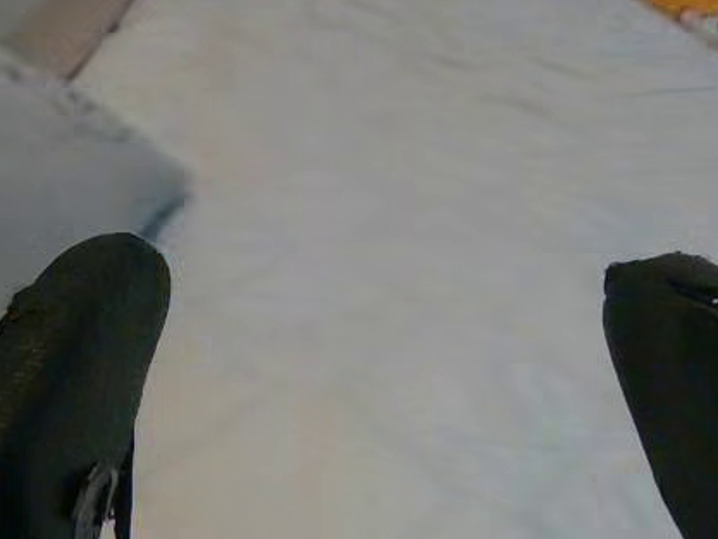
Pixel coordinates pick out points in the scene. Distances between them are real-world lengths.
Q: How far is the spot at pixel (627, 355) away from the spot at pixel (102, 353)?
A: It comes to 6.9 centimeters.
Q: Is it more than 100 centimeters from the camera to the spot at pixel (415, 195)?
A: no
Q: From the camera, how far is the spot at pixel (102, 353)?
A: Approximately 7.7 centimeters.
